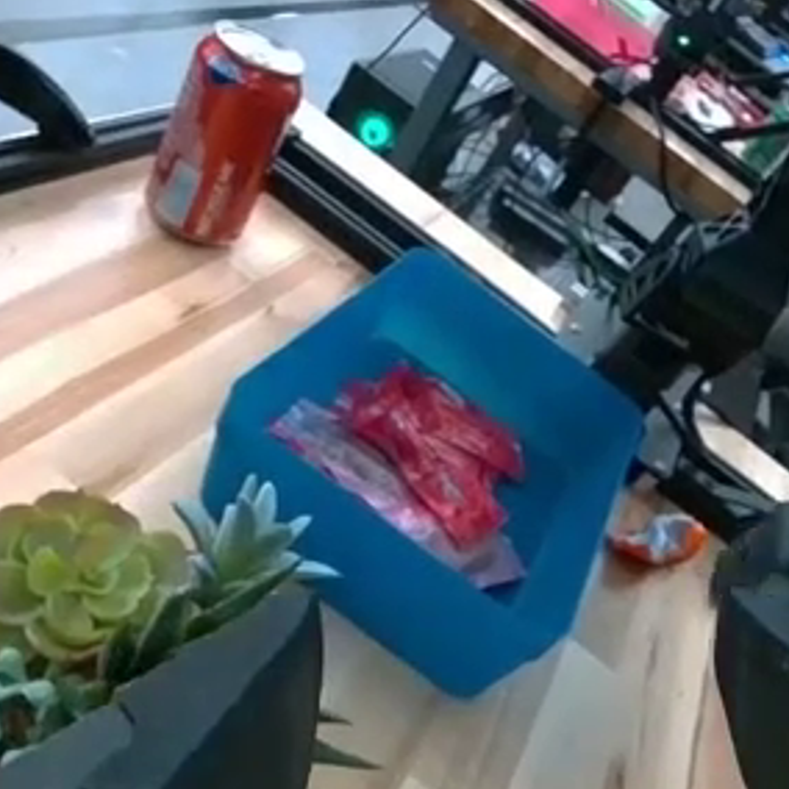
[request] Find the real distance, not the image one, between the blue bin seen at <426, 318> and the red soda can seen at <240, 84>.
[reply] 18.1 centimetres
[request] how long is the thing, the red soda can
[reply] 12.6 centimetres
[request] How wide is the red soda can where the fingers would close on it?
[reply] 6.3 centimetres
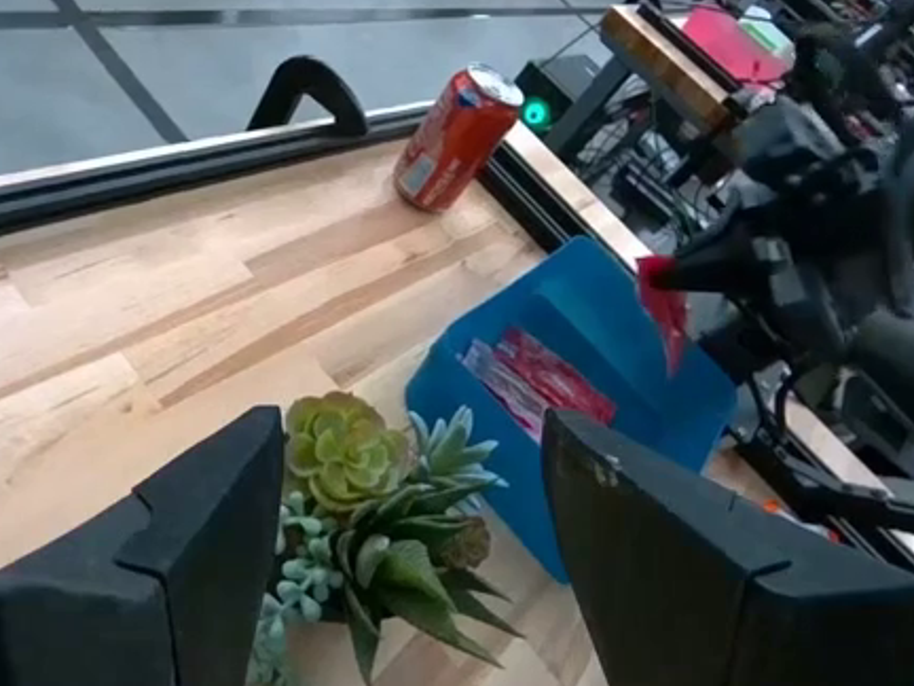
[request] How wide is the succulent seen at <345, 454> where the fingers would close on it?
[reply] 6.1 centimetres
